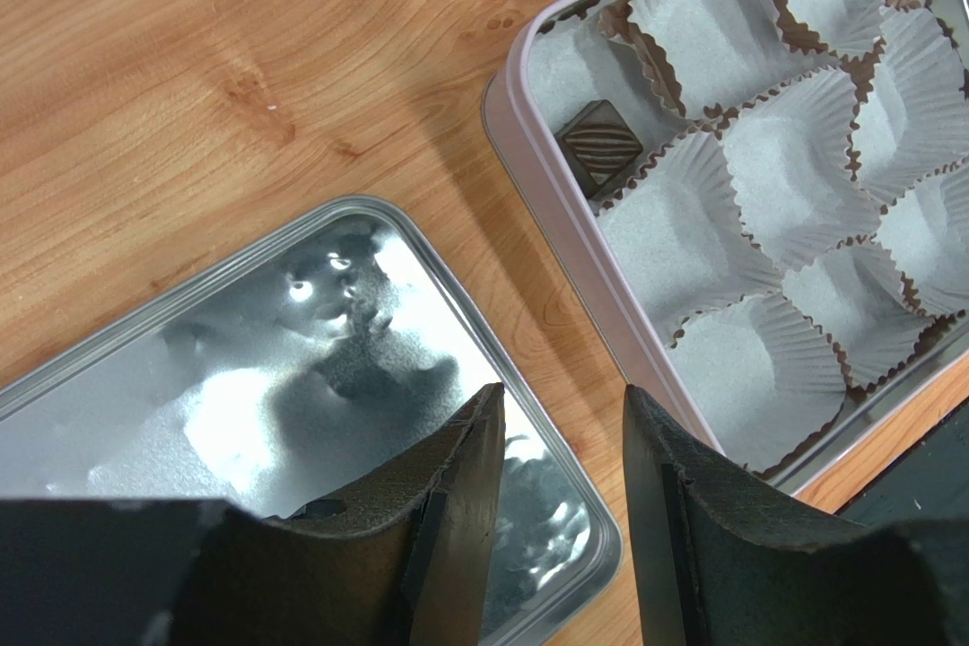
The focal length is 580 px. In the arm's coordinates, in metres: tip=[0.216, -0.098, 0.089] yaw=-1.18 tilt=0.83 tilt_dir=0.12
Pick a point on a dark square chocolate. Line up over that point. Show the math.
Dark square chocolate: pixel (601, 135)
Where the gripper would land: (505, 360)
Error right in the image ≈ 0.031 m
Error up in the image ≈ 0.083 m
Image right, in the arm's axes = (cos(yaw), sin(yaw)) = (cos(-1.18), sin(-1.18)) = (0.381, -0.925)
Image up, in the arm's axes = (-sin(yaw), cos(yaw)) = (0.925, 0.381)
Move = error right × image right + error up × image up = 0.031 × (0.381, -0.925) + 0.083 × (0.925, 0.381) = (0.089, 0.003) m
Target = tip + move = (0.216, -0.098) + (0.089, 0.003) = (0.305, -0.095) m
Length of the move = √(0.089² + 0.003²) = 0.089 m
Lined up before moving (within 0.02 m)? 0.089 ≥ 0.02, so no
